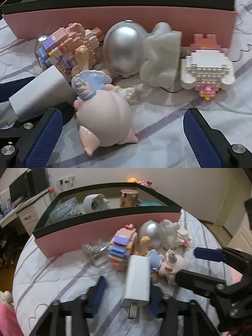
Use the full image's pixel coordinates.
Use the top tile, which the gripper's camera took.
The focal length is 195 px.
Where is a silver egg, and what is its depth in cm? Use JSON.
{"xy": [126, 49], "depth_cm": 15.7}
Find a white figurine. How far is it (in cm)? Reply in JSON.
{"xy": [162, 59], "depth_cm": 14.0}
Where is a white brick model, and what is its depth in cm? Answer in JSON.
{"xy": [207, 71], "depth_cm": 13.4}
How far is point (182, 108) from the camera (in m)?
0.14
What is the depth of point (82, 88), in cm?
12.5
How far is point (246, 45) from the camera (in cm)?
16.5
